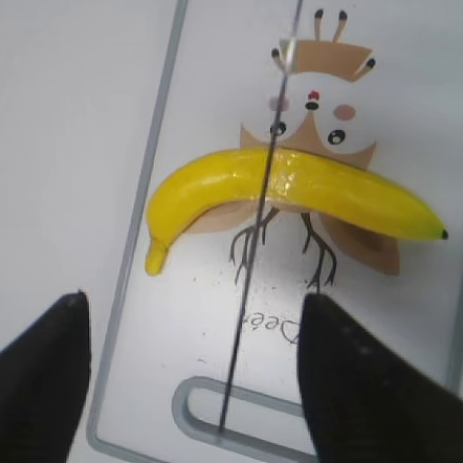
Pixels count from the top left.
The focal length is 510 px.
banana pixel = <285, 192>
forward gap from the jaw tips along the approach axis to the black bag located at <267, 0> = not in view
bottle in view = N
